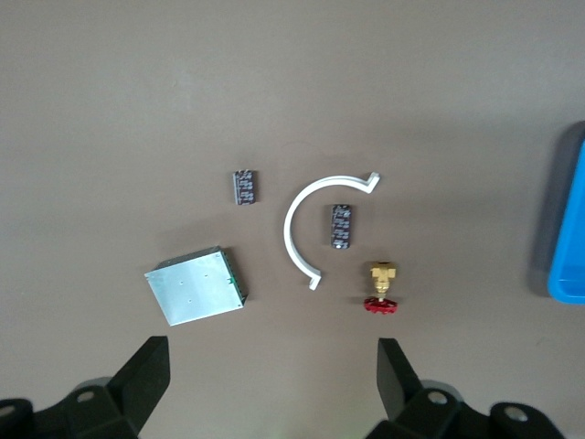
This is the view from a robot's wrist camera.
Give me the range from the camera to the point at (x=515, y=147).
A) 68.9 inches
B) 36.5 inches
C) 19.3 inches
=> C)
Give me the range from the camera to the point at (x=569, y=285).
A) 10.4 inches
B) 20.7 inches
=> B)
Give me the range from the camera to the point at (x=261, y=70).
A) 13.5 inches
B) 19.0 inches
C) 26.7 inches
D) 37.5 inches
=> B)
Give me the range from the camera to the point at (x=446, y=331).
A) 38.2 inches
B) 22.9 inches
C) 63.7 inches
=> B)
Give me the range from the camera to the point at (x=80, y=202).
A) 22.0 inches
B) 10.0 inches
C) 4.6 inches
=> A)
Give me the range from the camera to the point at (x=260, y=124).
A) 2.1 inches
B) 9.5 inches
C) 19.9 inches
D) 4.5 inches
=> C)
